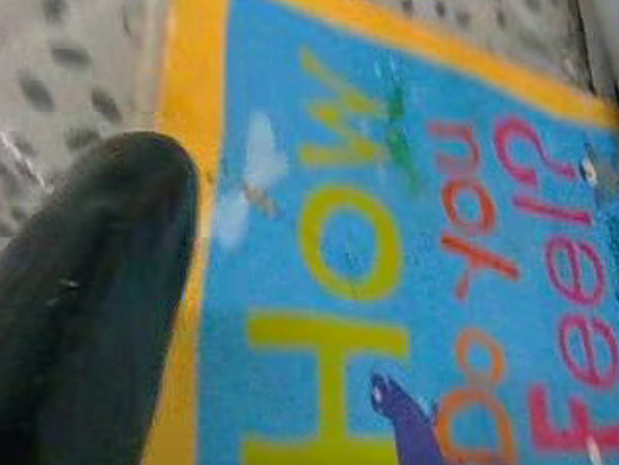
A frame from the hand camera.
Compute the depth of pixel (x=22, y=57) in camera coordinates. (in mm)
176mm
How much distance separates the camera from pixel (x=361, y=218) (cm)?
21.0cm
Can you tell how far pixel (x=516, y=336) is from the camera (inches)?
9.0in
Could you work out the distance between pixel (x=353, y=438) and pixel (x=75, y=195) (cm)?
12.2cm
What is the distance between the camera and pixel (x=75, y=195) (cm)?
8.3cm
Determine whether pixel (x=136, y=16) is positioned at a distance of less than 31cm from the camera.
Yes
